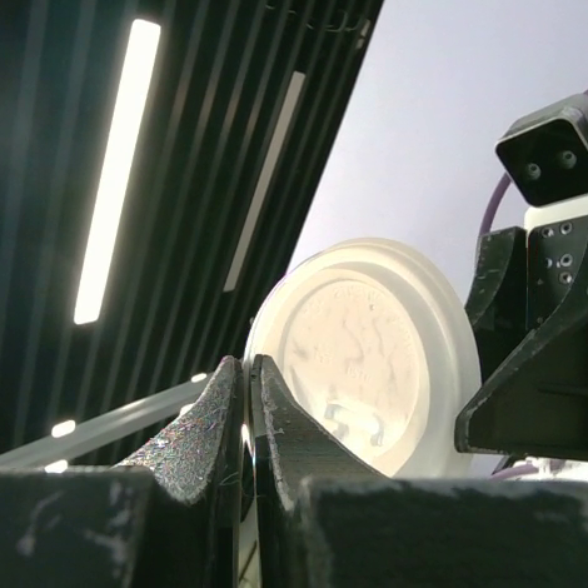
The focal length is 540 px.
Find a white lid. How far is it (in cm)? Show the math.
Pixel: (363, 328)
Edges: (294, 271), (455, 413)
Apparent span = √((455 − 294)² + (413 − 271)²) = 215 px
Actual span ≈ 6.8 cm
Depth = focal length × actual span / apparent span = 540 × 6.8 / 215 = 17.1 cm
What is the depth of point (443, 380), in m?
0.169
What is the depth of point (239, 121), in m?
2.482
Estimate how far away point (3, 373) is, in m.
1.972
